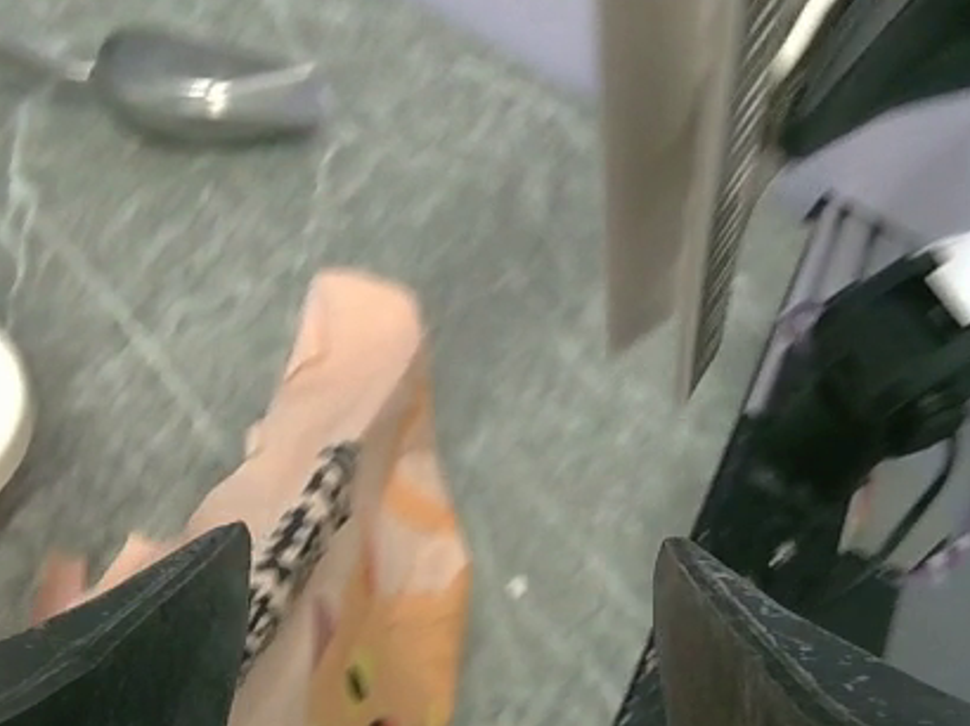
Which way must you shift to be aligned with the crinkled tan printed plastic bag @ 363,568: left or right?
left
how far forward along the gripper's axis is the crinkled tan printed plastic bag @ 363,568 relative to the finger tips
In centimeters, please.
8.8 centimeters
